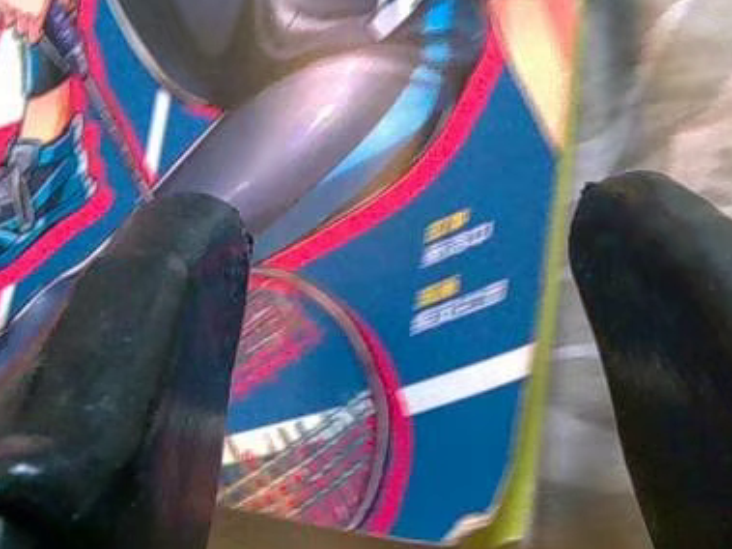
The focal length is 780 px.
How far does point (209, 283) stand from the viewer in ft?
0.256

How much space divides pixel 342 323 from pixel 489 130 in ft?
0.134

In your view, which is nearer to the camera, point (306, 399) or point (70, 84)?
point (306, 399)

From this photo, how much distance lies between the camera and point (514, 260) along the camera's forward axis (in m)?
0.122

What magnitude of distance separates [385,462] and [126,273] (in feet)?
0.202

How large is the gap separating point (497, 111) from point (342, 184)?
1.19 inches

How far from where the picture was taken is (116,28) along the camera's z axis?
0.562ft

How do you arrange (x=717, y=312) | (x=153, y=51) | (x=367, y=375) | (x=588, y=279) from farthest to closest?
(x=153, y=51)
(x=367, y=375)
(x=588, y=279)
(x=717, y=312)

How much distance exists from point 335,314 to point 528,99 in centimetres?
4.8

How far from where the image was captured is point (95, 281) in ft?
0.230

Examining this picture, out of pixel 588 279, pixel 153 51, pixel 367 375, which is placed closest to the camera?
pixel 588 279

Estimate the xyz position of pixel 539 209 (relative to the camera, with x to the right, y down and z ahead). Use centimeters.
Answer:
(2.8, -1.0, 12.2)

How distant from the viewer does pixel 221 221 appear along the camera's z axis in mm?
89

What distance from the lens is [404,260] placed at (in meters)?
0.130

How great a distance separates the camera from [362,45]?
146 millimetres

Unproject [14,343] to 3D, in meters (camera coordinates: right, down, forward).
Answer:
(-0.070, 0.014, 0.157)

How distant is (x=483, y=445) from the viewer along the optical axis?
114 mm

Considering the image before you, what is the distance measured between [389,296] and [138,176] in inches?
2.53

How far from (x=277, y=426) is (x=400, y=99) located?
0.061 m

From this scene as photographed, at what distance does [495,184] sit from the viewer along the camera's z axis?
0.127 meters

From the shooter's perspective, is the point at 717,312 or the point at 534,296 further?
the point at 534,296

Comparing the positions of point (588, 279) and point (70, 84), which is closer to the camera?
point (588, 279)

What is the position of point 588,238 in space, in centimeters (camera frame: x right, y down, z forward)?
(2.8, -0.5, 9.7)
